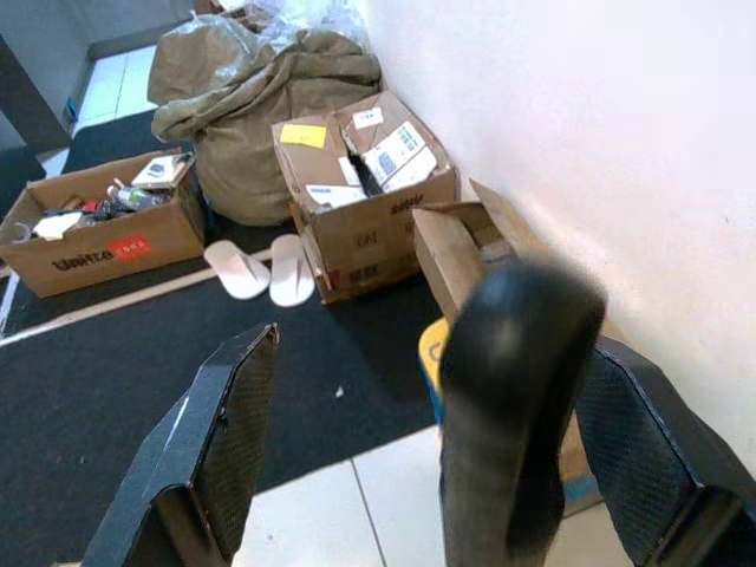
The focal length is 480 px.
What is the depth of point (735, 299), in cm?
41.4
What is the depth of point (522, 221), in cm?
68.5
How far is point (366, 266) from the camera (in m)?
0.933
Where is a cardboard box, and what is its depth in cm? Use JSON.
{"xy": [358, 242], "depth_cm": 88.6}
